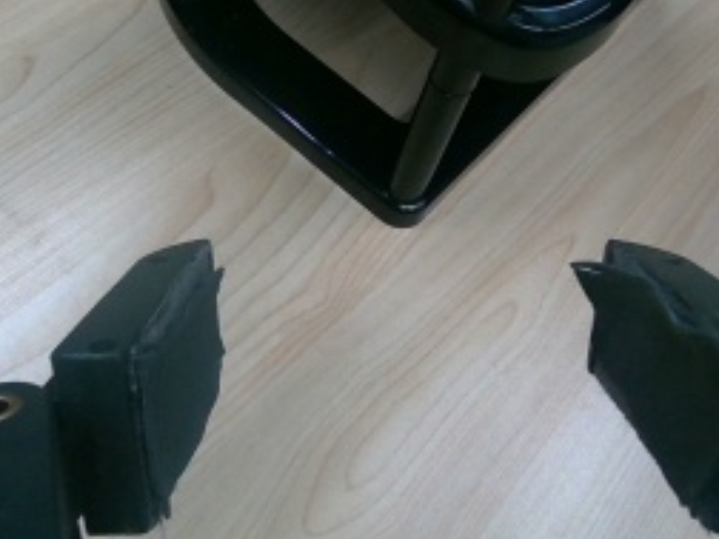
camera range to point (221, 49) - 286mm.
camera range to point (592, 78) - 337mm.
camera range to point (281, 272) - 251mm.
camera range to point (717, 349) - 74mm.
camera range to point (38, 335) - 220mm.
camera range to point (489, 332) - 256mm.
